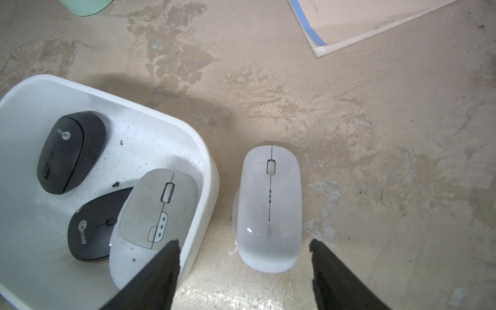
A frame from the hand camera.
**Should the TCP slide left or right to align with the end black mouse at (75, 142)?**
left

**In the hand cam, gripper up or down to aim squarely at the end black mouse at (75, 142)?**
up

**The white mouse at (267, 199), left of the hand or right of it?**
right

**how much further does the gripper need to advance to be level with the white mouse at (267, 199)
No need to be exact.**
2 inches

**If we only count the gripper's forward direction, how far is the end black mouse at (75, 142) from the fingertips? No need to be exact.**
5 inches

